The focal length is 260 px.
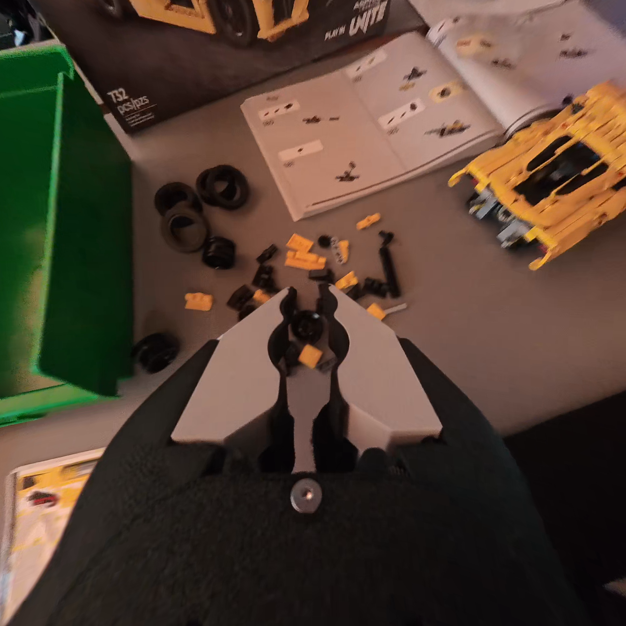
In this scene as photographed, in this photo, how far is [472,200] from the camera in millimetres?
266

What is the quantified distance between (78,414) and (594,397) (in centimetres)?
45.7

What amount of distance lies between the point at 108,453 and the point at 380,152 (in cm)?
35.5

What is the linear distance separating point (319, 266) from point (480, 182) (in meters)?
0.17

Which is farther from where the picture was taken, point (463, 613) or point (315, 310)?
point (315, 310)

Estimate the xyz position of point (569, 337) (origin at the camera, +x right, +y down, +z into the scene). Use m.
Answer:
(0.241, 0.023, 0.247)

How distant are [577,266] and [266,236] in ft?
1.06

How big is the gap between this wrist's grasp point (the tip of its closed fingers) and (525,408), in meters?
0.22

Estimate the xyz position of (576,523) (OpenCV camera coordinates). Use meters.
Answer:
(0.188, 0.150, 0.187)

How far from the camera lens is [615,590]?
7.15 inches

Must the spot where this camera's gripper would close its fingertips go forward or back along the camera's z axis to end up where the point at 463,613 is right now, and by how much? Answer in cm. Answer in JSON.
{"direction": "back", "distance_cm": 11.5}

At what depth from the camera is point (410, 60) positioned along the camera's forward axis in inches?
13.02

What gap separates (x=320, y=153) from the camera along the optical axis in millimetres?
309

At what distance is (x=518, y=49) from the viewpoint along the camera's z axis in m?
0.35

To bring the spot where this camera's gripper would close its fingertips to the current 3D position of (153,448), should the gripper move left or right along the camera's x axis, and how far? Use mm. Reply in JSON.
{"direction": "left", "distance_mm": 37}

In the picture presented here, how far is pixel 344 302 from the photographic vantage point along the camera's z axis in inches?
4.62

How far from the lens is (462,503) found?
52 mm

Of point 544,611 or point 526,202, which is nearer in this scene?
point 544,611

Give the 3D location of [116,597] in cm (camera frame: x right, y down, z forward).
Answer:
(-2.9, 4.2, 3.8)

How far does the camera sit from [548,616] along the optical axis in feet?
0.12

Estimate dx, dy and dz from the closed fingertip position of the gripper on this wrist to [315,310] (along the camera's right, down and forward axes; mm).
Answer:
(2, 12, 104)

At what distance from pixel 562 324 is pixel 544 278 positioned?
4.8 centimetres

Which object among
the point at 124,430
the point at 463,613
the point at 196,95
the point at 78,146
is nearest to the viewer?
the point at 463,613

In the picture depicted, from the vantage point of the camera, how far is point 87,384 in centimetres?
17.9

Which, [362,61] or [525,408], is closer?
[525,408]

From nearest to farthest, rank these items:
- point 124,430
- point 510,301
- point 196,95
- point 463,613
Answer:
point 463,613 < point 124,430 < point 510,301 < point 196,95

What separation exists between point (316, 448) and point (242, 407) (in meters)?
0.18
